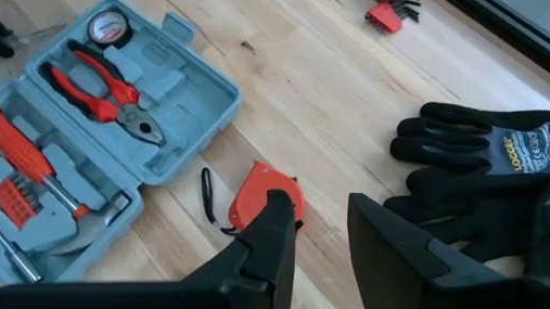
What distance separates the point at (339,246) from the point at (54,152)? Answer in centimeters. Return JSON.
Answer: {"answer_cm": 27.7}
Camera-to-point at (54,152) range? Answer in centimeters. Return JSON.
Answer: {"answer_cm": 33.7}
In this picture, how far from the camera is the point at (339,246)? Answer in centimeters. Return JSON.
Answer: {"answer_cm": 30.3}
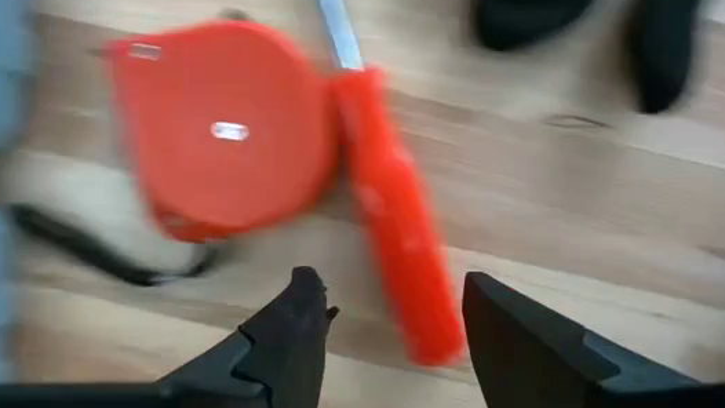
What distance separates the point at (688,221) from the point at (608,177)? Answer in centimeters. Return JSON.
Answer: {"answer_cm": 2.9}
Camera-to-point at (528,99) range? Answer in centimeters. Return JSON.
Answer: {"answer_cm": 14.3}
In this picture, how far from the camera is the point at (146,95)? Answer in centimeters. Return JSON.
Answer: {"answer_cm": 12.5}
